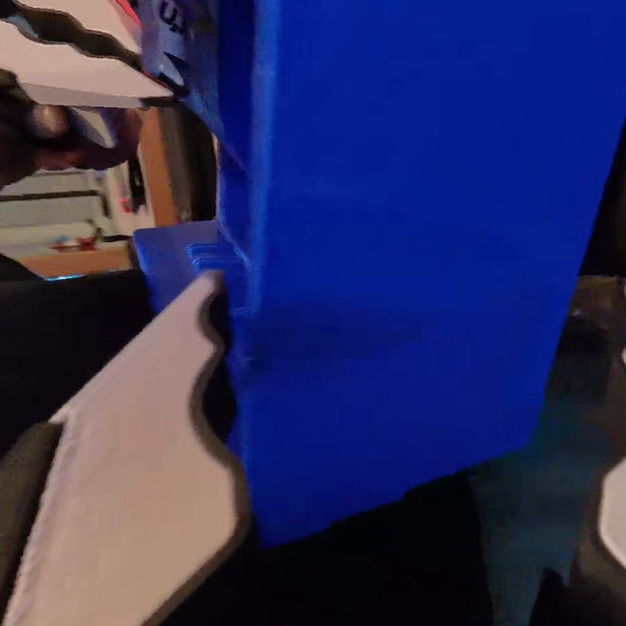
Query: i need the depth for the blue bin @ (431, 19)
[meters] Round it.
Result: approximately 0.11 m
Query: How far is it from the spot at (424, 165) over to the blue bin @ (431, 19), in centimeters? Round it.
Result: approximately 3 cm
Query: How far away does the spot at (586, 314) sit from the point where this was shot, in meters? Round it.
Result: approximately 0.21 m
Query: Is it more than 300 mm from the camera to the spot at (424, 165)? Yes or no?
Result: no
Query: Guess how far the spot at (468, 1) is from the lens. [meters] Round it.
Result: approximately 0.11 m
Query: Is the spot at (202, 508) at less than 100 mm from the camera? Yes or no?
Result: yes
